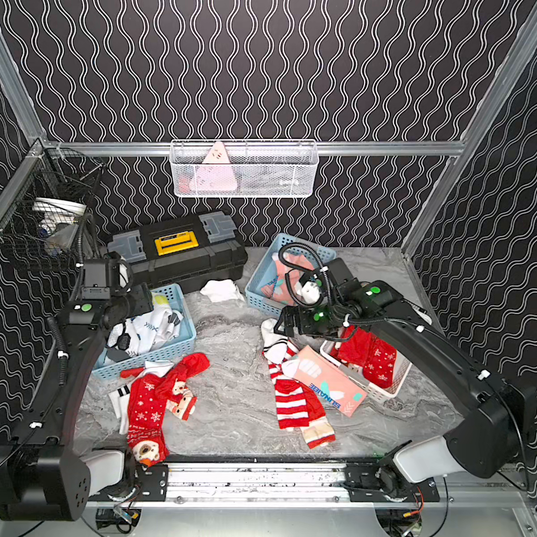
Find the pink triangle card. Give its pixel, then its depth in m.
(215, 173), 0.882 m
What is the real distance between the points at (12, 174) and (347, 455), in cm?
108.2
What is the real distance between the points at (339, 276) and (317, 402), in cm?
41.0
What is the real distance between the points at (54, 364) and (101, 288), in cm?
16.0
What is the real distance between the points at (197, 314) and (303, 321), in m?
0.436
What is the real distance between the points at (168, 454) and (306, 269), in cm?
54.7
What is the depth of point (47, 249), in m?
0.834
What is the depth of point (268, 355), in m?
0.912
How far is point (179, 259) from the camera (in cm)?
97.5
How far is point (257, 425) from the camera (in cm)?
84.5
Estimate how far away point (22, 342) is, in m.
0.870
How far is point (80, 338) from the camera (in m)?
0.506
